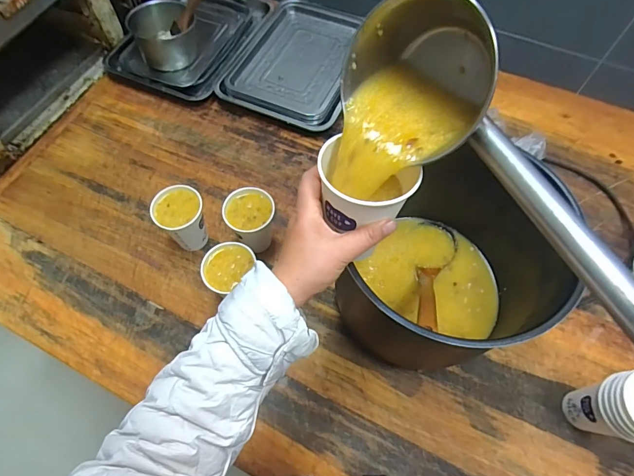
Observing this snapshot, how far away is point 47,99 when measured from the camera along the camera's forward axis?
93.0 centimetres

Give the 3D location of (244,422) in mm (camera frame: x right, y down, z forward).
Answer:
(-61, 154, 314)

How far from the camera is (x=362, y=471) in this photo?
578mm

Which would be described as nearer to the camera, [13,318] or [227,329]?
[227,329]

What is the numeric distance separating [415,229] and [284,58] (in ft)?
1.789

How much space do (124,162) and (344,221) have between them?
2.342ft

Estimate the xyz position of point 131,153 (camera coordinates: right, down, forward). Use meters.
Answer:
(-0.427, -0.192, 0.884)

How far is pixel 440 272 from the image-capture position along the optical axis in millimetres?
689

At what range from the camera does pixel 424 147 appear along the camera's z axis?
1.055ft

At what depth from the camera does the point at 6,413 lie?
141.0 centimetres

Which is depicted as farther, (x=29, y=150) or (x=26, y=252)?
(x=29, y=150)

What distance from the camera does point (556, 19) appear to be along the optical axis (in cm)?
147.3

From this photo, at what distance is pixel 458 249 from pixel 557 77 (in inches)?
46.71

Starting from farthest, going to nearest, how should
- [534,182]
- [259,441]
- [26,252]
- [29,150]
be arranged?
[29,150] → [26,252] → [259,441] → [534,182]

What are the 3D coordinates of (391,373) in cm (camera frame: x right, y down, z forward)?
(12.4, 23.0, 65.1)

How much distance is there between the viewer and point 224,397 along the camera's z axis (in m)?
0.301

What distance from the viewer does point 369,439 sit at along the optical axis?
0.600 meters

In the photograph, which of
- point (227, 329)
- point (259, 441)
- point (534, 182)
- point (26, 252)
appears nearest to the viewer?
point (534, 182)

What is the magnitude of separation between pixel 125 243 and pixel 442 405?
2.166 ft

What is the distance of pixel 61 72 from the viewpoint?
0.955 metres

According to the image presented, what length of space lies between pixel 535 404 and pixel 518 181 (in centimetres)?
52.4

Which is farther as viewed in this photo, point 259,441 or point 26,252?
point 26,252
